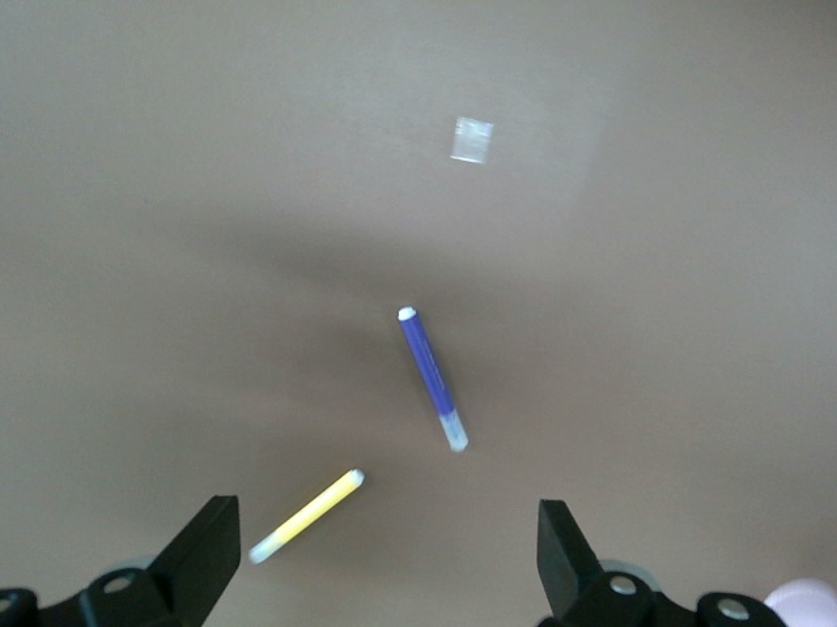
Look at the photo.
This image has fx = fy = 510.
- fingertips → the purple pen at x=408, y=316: 25.2 cm
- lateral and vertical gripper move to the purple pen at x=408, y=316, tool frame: 0.1 cm to the left and 4.3 cm up
